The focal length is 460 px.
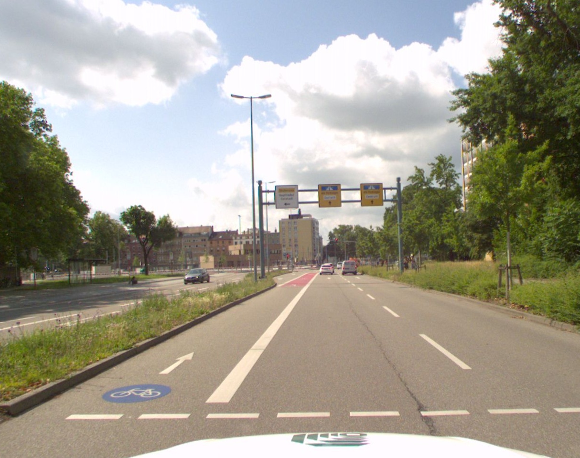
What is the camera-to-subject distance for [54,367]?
6.02m

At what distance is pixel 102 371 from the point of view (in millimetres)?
6518

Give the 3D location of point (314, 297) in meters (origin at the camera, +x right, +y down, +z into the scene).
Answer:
(1.09, 2.89, 19.45)

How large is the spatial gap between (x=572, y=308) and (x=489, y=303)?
480 centimetres

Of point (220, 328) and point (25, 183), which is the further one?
point (25, 183)

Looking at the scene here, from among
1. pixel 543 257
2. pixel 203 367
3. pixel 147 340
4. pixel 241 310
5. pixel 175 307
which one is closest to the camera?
pixel 203 367

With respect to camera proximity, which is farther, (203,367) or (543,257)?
(543,257)

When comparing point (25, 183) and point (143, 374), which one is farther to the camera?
point (25, 183)

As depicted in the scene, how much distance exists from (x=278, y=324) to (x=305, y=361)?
4.31 m

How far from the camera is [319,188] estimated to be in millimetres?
35621

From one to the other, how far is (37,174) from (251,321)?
27.1 meters

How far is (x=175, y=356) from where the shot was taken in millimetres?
7506

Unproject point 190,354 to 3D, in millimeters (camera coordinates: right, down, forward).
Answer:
(-1595, 2028, 7561)

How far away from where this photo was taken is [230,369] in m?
6.45

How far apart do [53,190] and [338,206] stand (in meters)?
20.2

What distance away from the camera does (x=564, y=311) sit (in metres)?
9.11

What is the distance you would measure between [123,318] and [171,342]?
2.07m

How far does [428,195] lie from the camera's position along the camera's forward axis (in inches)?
2519

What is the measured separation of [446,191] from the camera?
210 ft

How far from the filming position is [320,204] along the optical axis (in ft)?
116

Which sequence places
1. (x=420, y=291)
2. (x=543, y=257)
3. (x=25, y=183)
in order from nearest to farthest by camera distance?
(x=420, y=291)
(x=543, y=257)
(x=25, y=183)

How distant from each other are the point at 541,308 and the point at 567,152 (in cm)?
1741

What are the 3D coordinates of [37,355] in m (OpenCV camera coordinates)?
(-3.69, 1.85, 7.00)
